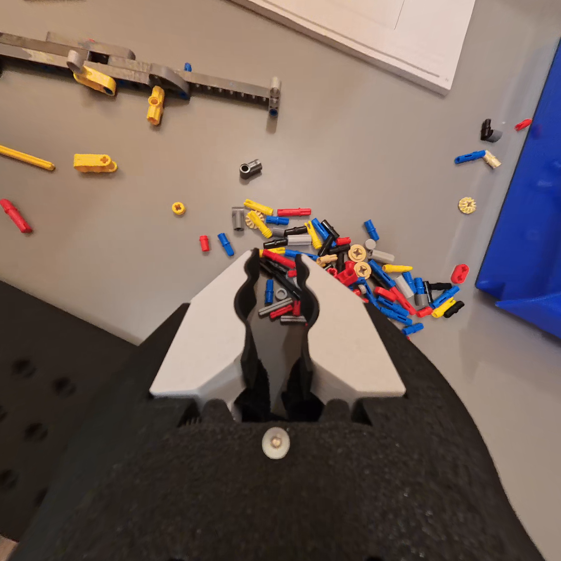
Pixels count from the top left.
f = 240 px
depth of the red pin at column 278, row 258
Give it in centimetres.
15.4
Camera-to-point column 495, row 258 range? Give it in centimetres.
16.8
Guess how far point column 167, row 337 is from the lens. Give it in centimetres.
7.9
How far into the scene is point column 235, row 323, counting from the camera? Give it in centimetres.
8.5
Do you think point column 113, row 81 or point column 48, row 305 is closer to the camera?
point column 48, row 305
